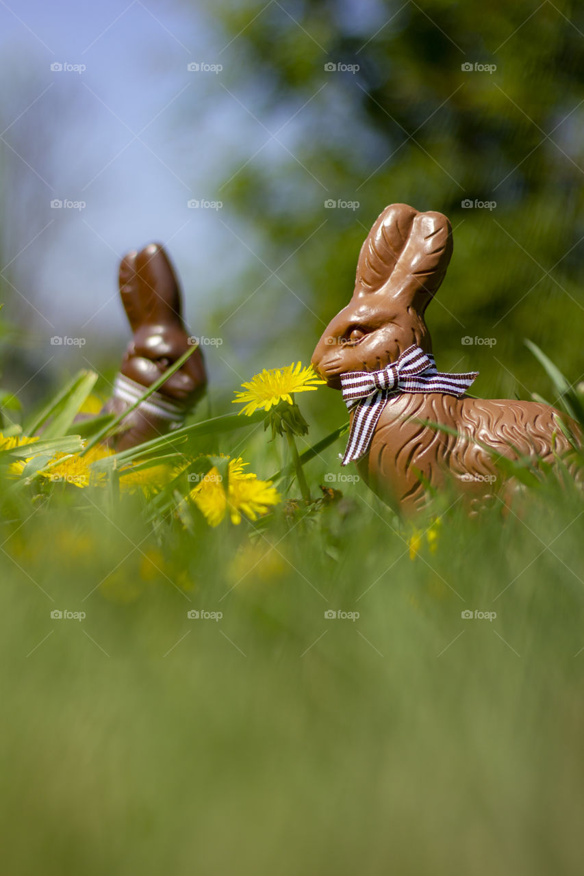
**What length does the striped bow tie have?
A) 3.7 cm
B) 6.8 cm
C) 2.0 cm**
B) 6.8 cm

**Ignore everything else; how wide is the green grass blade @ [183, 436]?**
0.7 cm

